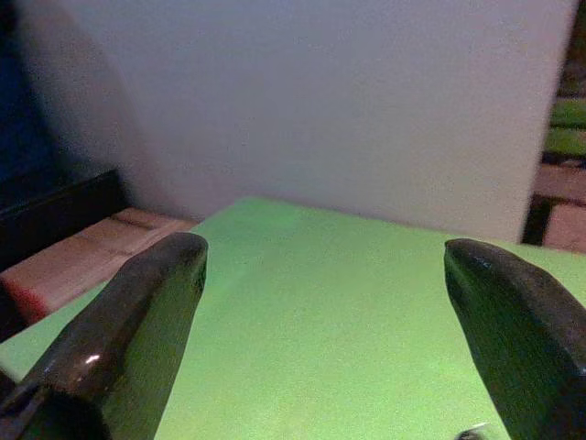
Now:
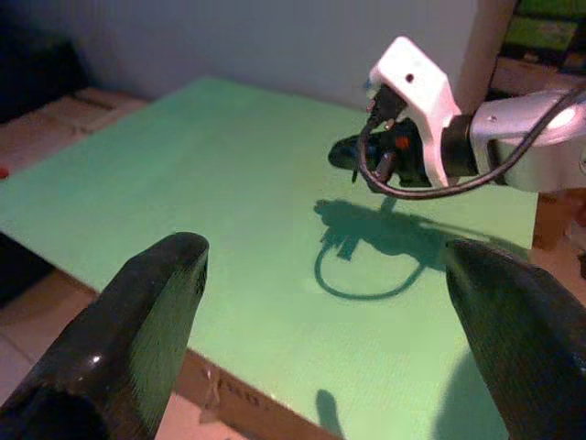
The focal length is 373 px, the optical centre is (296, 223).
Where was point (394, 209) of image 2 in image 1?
hidden
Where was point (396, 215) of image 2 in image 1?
hidden
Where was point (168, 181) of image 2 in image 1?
[227, 317]
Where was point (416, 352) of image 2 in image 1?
out of view
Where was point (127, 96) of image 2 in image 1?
[166, 216]
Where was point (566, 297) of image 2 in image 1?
on the gripper
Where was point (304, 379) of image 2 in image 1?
out of view
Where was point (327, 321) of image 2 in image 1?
out of view
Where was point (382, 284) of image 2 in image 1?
out of view
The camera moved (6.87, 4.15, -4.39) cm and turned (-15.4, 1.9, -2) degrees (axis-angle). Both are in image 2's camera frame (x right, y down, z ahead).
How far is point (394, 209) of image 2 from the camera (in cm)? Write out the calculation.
Same point in image 1: hidden, so can't triangulate
Depth ≈ 42.5 cm
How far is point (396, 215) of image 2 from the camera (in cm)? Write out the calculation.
Same point in image 1: hidden, so can't triangulate
Depth ≈ 41.8 cm
